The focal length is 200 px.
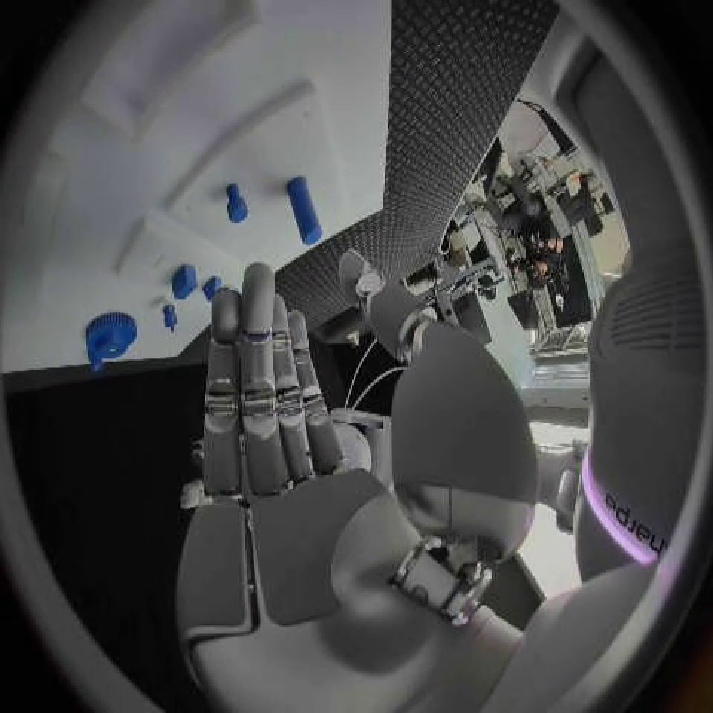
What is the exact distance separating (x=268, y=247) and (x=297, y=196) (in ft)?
0.26

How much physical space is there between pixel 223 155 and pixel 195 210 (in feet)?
0.14

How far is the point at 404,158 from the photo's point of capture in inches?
6.22

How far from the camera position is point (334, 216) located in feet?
0.64

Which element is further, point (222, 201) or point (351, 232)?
point (351, 232)

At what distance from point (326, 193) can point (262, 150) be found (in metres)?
0.08

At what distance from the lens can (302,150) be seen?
0.11 metres

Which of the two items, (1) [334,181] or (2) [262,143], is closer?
(2) [262,143]

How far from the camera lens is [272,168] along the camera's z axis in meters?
0.11

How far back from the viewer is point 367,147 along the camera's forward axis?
5.05 inches

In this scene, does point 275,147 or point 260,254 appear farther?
point 260,254

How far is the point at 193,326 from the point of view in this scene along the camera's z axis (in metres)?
0.23

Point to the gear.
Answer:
[107, 334]

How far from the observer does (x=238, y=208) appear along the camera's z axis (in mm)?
102

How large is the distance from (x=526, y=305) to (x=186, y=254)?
297.9 cm

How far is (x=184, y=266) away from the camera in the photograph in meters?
0.13

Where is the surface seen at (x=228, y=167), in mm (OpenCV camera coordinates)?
(-77, -94, 89)

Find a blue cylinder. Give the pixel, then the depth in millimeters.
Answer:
(303,208), 121 millimeters

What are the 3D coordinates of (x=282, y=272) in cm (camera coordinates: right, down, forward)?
(-9.3, -9.1, 25.5)
